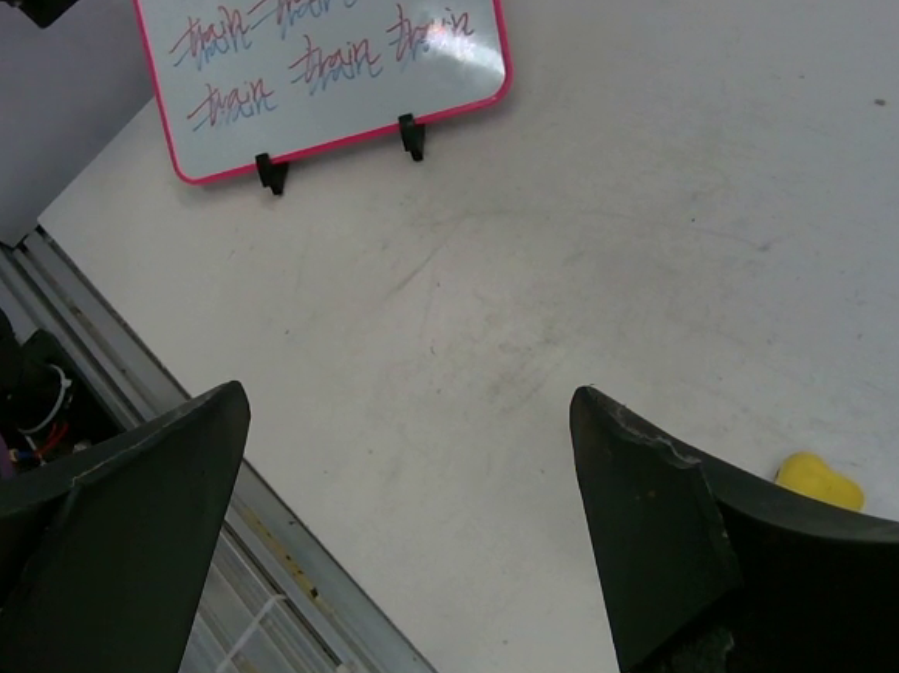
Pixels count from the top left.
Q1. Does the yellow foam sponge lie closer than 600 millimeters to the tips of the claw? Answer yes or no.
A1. Yes.

